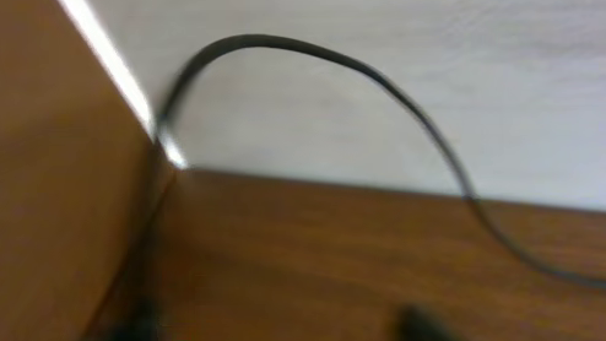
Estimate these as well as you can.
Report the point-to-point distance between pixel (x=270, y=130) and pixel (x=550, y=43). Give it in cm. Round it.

Approximately 18 centimetres

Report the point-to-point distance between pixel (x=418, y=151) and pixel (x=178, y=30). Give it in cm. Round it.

Approximately 18 centimetres

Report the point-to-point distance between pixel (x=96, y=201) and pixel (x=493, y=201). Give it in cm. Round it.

Approximately 29 centimetres

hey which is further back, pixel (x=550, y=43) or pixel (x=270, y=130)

Pixel (x=270, y=130)

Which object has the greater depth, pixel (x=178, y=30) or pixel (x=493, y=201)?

Pixel (x=493, y=201)

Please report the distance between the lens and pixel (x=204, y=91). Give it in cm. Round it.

Approximately 28 centimetres

